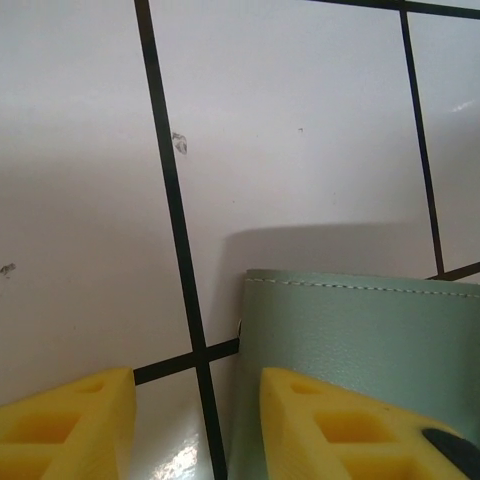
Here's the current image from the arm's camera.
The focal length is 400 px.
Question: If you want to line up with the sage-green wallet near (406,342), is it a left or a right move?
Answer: Right.

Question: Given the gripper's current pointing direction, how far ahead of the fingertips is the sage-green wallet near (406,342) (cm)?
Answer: 1.0 cm.

